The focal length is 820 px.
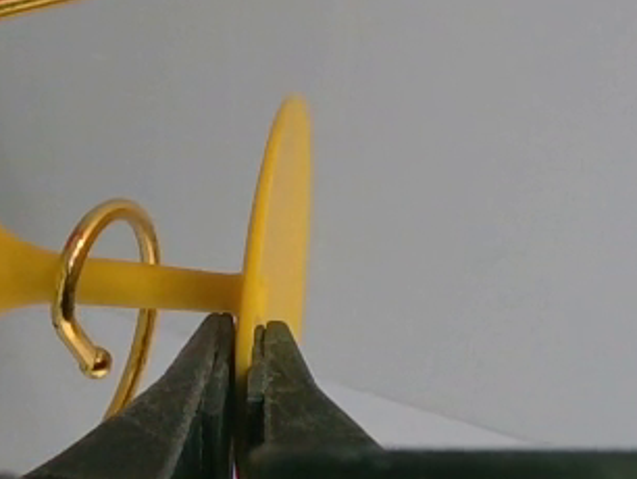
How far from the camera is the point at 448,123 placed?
0.408 metres

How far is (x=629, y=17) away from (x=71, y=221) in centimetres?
36.7

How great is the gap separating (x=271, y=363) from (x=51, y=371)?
44.9 centimetres

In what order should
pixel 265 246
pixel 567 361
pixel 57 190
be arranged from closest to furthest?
pixel 265 246 < pixel 567 361 < pixel 57 190

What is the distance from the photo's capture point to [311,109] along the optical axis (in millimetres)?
432

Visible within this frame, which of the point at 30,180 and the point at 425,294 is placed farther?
the point at 30,180

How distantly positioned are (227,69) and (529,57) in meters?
0.157

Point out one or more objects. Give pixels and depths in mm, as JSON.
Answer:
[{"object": "gold hook", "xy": [73, 271], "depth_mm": 154}]

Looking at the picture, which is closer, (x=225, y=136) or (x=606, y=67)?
(x=606, y=67)

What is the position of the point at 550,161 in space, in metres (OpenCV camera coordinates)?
(0.111, -0.038, 0.400)

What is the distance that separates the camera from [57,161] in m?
0.522

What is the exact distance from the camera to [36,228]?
1.856 ft

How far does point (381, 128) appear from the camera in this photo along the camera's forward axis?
423mm

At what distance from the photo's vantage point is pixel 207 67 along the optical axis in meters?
0.440

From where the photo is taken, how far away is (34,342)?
0.547m

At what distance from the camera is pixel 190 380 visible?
0.110 meters

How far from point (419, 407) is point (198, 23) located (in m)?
0.268

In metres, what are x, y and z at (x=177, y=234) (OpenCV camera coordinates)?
(-0.089, -0.003, 0.515)
